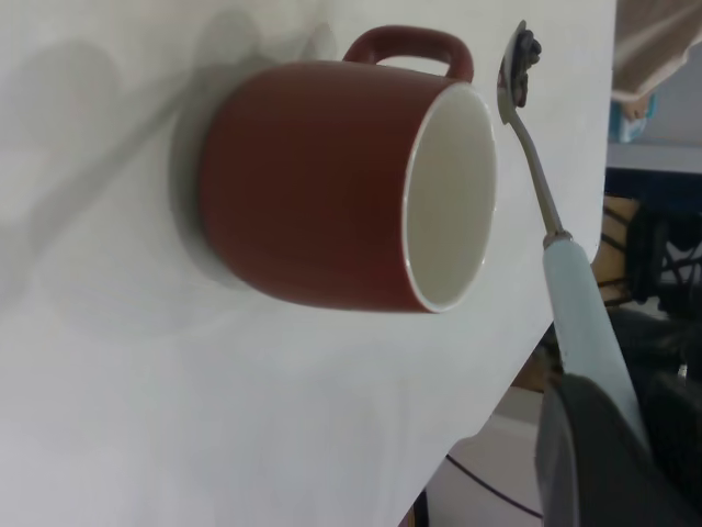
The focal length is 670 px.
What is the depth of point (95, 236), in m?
0.220
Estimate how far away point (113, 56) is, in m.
0.216
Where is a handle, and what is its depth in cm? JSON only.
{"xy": [384, 43], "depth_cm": 29.2}
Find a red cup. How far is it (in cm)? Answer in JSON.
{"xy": [347, 181], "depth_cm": 21.4}
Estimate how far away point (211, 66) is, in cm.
25.3
